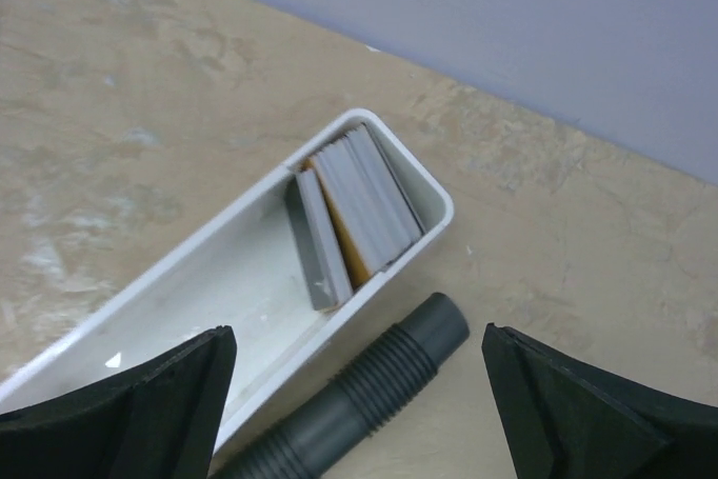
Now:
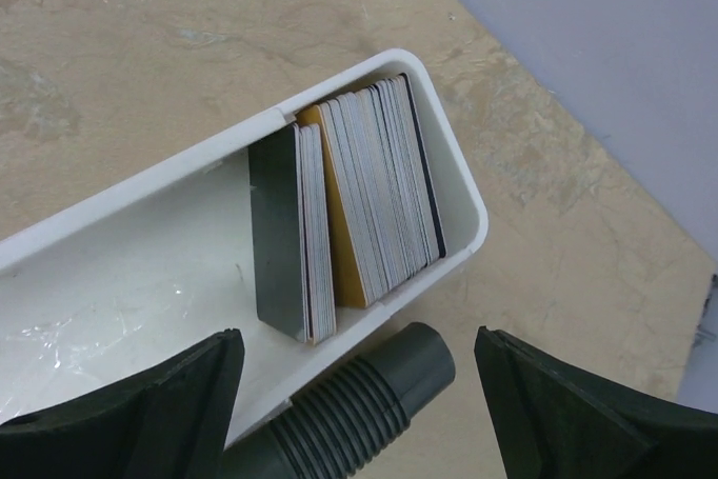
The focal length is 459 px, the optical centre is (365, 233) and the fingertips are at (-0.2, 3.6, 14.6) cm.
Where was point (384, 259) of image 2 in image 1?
[376, 242]
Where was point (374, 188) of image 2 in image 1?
[360, 200]
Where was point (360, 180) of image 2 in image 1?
[349, 196]
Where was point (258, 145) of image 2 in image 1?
[287, 194]
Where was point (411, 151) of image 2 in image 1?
[381, 169]
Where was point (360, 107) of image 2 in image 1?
[338, 151]
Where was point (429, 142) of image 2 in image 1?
[393, 161]
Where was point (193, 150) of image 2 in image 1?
[236, 203]
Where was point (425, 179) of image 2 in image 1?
[397, 186]
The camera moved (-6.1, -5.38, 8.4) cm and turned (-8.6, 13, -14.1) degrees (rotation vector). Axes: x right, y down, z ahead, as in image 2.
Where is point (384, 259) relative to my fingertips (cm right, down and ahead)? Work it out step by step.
Match in image 1: (376, 242)
Lens distortion: small
With the camera's turn undone = (376, 242) rotated by (8.6, -13, 14.1) degrees = (277, 162)
Disparity in x = 277 - 384 = -107 px
Pixels from centre = 277 - 365 = -88 px
Depth = (focal length * move right - pixels from centre * move ahead) / disparity = (459 * (-6.1) - (-88) * 8.4) / (-107) = (-2799.9 - (-739.2)) / (-107) = -2060.7 / (-107) = 19.3 cm
Right of the camera = (x - centre x) * depth / focal length = (384 - 365) * 19.3 / 459 = 0.8 cm
Down from the camera = (y - centre y) * depth / focal length = (259 - 233) * 19.3 / 459 = 1.1 cm
From the fingertips = (right, down, depth) - fingertips = (0.8, 1.1, 19.3) - (-0.2, 3.6, 14.6) = (1.0, -2.5, 4.7) cm
Between the fingers? no
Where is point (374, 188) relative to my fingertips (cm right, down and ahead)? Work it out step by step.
Match in image 1: (360, 200)
Lens distortion: small
With the camera's turn undone = (360, 200) rotated by (8.6, -13, 14.1) degrees = (271, 115)
Disparity in x = 271 - 374 = -103 px
Pixels from centre = 271 - 365 = -94 px
Depth = (focal length * move right - pixels from centre * move ahead) / disparity = (459 * (-6.1) - (-94) * 8.4) / (-103) = (-2799.9 - (-789.6)) / (-103) = -2010.3 / (-103) = 19.5 cm
Right of the camera = (x - centre x) * depth / focal length = (374 - 365) * 19.5 / 459 = 0.4 cm
Down from the camera = (y - centre y) * depth / focal length = (188 - 233) * 19.5 / 459 = -1.9 cm
From the fingertips = (right, down, depth) - fingertips = (0.4, -1.9, 19.5) - (-0.2, 3.6, 14.6) = (0.6, -5.5, 4.9) cm
Between the fingers? no
